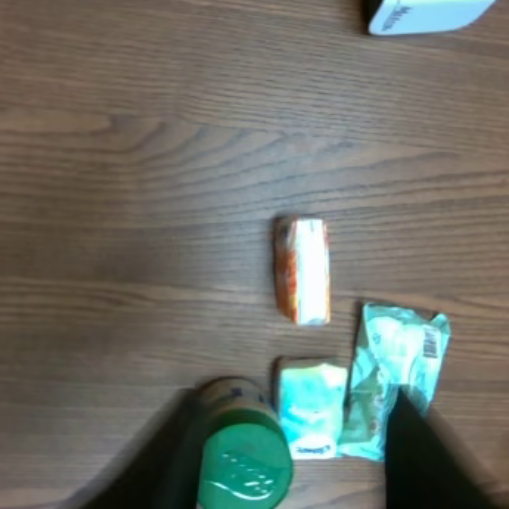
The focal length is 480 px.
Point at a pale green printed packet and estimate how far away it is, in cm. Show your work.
Location: (402, 345)
Edges: (350, 376), (434, 391)
Size in pixels = √((434 - 350)² + (391 - 376)²) = 85 px
Actual size ≈ 6.6 cm
Depth = focal length × actual size / size in pixels = 480 × 6.6 / 85 = 37.3 cm
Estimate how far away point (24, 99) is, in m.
0.340
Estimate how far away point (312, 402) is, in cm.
36.0
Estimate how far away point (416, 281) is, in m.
0.400
